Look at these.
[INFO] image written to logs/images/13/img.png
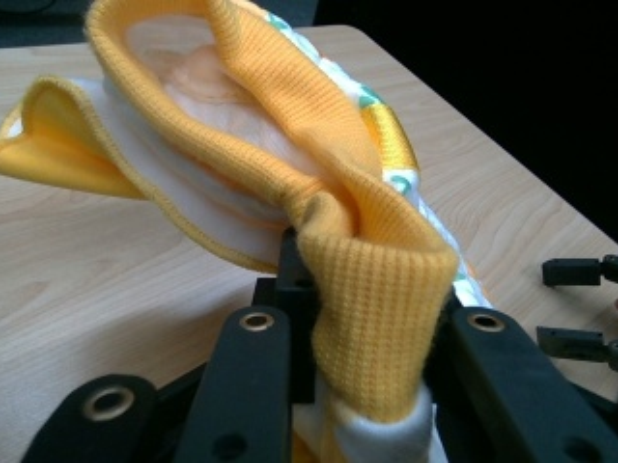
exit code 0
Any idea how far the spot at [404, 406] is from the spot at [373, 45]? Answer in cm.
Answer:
55.5cm
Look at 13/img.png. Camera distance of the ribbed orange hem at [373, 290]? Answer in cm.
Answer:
7.0cm
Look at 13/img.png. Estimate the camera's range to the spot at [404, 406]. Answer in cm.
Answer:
7.4cm
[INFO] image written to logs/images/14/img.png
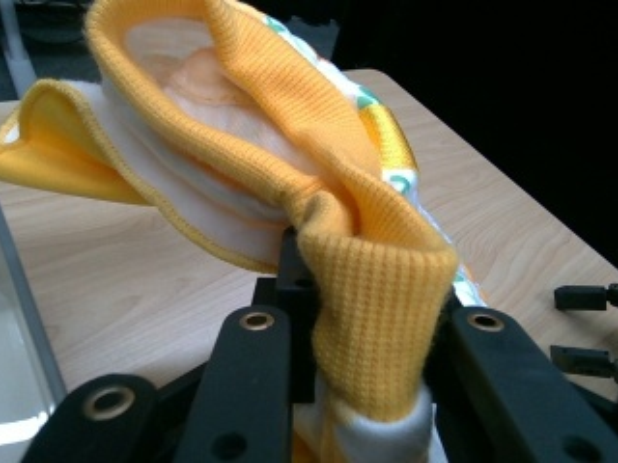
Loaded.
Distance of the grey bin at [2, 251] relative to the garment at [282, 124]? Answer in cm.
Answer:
15.9cm
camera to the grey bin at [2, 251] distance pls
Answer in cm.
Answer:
18.5cm
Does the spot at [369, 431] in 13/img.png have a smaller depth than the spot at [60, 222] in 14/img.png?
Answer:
yes
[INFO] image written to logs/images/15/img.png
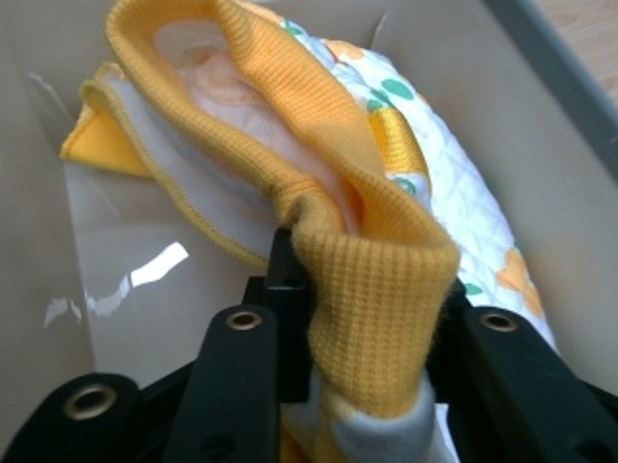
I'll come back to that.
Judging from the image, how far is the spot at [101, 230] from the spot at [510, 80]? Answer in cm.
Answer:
17.9cm
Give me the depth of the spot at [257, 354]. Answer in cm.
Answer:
6.4cm
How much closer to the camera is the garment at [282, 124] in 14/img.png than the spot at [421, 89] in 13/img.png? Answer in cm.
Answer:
41.0cm
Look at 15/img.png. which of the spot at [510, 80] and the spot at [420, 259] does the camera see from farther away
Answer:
the spot at [510, 80]
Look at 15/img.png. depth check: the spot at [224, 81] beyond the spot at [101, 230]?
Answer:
no
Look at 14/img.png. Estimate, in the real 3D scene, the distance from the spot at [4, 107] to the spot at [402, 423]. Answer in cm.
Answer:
42.2cm
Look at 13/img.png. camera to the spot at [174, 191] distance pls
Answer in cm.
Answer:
11.7cm
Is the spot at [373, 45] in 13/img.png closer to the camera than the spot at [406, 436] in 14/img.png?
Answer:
no
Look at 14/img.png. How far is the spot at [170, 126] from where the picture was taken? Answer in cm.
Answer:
9.5cm
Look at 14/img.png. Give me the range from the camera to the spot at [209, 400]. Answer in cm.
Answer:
5.5cm
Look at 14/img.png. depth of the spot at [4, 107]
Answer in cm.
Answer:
35.7cm
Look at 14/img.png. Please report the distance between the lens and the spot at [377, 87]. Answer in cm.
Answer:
59.1cm
